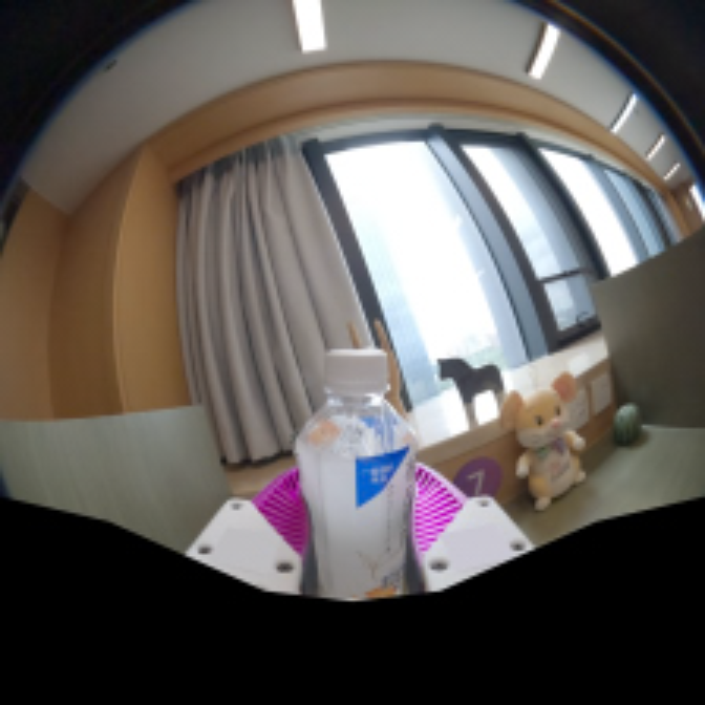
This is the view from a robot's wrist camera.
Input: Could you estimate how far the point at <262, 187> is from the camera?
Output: 939 millimeters
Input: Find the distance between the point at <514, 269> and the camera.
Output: 1081 millimeters
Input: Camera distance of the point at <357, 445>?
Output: 95 millimeters
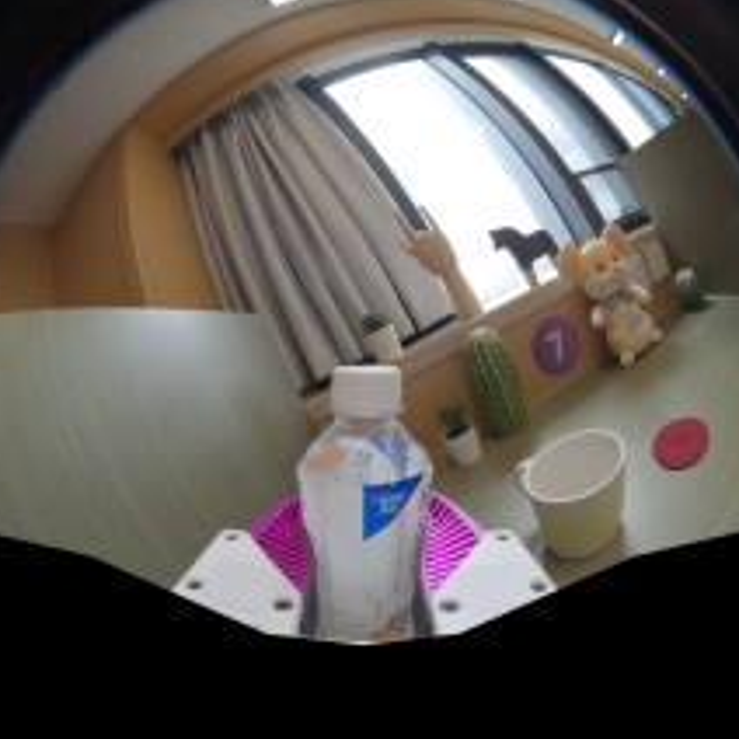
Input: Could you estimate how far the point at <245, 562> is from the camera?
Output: 76 millimeters
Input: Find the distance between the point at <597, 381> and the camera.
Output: 446 millimeters
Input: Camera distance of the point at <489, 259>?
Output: 1073 millimeters
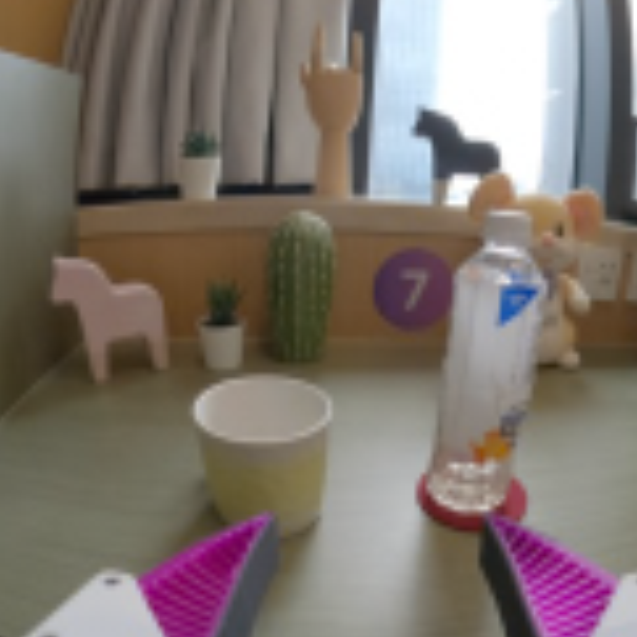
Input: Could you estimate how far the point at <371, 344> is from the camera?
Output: 658 millimeters
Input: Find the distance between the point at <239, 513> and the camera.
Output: 287 millimeters
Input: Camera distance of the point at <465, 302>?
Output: 269 millimeters
